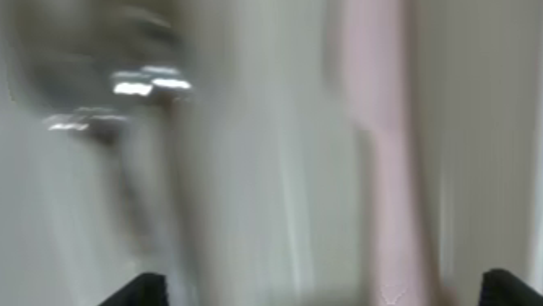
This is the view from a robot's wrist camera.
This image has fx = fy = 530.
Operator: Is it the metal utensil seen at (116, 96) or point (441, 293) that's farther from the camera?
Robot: That would be point (441, 293).
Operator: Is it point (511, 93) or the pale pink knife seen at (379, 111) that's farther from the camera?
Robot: That would be the pale pink knife seen at (379, 111).
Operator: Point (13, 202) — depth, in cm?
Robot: That's 19 centimeters.
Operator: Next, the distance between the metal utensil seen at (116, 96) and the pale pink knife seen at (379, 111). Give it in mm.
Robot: They're about 84 millimeters apart.
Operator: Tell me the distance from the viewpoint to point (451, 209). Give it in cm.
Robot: I'd say 18 centimeters.
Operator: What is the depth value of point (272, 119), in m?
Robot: Around 0.18 meters.
